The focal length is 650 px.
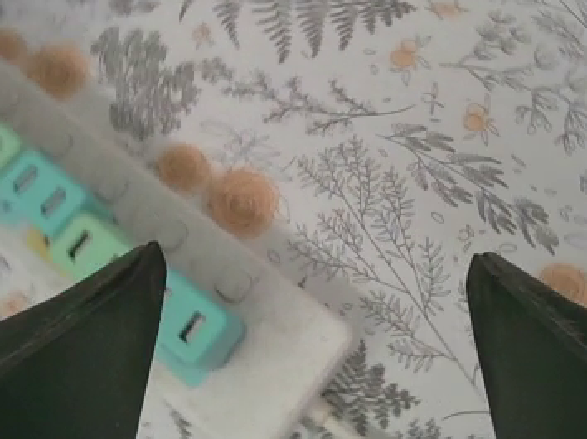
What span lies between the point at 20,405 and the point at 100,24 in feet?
1.206

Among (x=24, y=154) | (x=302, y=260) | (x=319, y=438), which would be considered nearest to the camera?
(x=24, y=154)

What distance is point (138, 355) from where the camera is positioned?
133mm

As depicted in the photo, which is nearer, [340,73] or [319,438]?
[319,438]

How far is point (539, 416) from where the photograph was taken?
0.330 feet

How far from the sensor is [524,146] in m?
0.358

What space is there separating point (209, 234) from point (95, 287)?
0.207 meters

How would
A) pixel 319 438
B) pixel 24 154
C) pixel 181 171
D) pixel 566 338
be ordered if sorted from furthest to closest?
1. pixel 181 171
2. pixel 319 438
3. pixel 24 154
4. pixel 566 338

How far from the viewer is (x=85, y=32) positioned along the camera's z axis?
0.408m

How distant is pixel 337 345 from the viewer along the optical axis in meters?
0.302

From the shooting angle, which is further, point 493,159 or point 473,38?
point 473,38

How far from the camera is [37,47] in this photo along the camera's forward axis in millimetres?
408

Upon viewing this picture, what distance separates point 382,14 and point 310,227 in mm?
144

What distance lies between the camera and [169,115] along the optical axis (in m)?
0.383

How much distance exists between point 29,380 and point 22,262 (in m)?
0.264

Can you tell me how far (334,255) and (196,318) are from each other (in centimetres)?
10.3

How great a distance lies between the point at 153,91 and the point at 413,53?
157 millimetres

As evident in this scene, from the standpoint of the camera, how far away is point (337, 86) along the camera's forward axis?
14.95 inches

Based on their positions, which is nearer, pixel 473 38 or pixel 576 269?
pixel 576 269

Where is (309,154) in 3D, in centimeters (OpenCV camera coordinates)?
(0.9, -3.7, 36.7)

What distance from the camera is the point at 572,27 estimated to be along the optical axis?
1.246 feet

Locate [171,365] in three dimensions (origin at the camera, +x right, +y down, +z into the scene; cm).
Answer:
(-5.4, 6.5, 29.6)

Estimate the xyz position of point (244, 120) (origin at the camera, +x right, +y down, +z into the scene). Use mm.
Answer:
(-28, -58, 378)
